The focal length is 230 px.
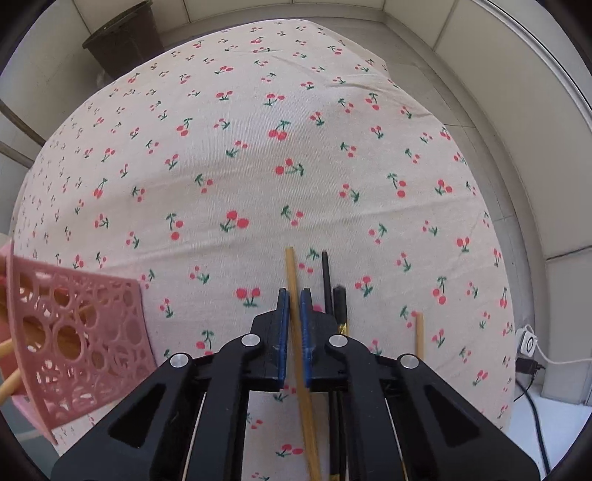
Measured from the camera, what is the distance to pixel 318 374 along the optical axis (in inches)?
2.67

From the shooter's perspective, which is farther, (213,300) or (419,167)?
(419,167)

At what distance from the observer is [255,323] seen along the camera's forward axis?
0.10 meters

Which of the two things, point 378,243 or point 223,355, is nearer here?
point 223,355

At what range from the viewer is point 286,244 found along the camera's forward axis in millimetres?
133

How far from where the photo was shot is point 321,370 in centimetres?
6.9

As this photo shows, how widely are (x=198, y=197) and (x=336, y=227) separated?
0.09m

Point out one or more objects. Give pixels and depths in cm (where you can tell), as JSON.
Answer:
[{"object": "wooden chopstick", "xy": [291, 270], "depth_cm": 12.9}, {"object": "pink perforated holder", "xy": [81, 340]}, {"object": "cherry-print tablecloth", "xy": [259, 167], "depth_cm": 13.8}]

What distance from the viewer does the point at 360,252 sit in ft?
0.43

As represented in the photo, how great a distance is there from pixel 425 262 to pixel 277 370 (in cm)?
11.4

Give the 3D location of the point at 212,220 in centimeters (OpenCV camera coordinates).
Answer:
(-5.2, -1.3, 13.4)

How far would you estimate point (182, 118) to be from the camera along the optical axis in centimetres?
14.7

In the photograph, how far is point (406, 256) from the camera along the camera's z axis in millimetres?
132

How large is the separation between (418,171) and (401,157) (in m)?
0.02

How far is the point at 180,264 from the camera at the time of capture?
0.13m

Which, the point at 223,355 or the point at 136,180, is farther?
the point at 136,180

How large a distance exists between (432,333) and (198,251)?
15.9 centimetres

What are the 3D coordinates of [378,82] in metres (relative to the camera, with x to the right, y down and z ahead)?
(0.073, -0.141, 0.157)
